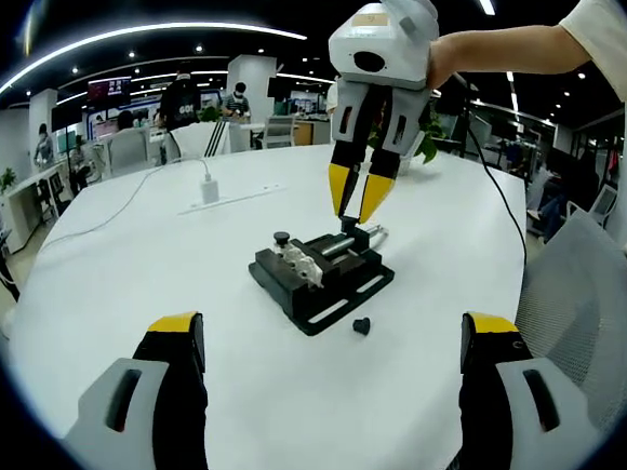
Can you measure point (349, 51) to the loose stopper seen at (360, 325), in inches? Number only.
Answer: 9.2
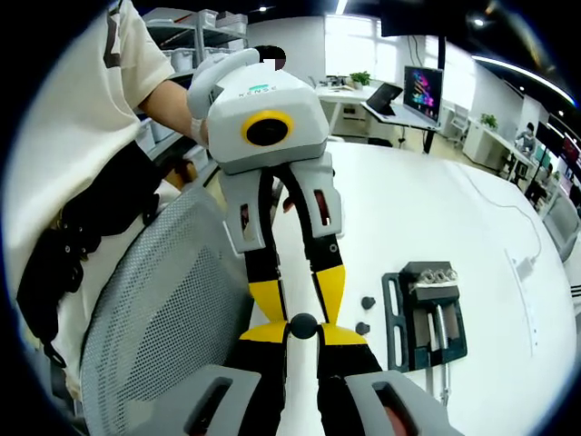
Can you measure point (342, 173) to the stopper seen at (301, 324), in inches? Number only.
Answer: 16.4
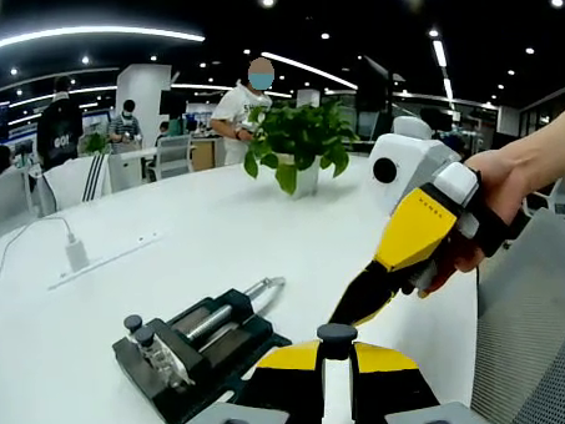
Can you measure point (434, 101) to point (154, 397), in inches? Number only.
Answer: 250.2
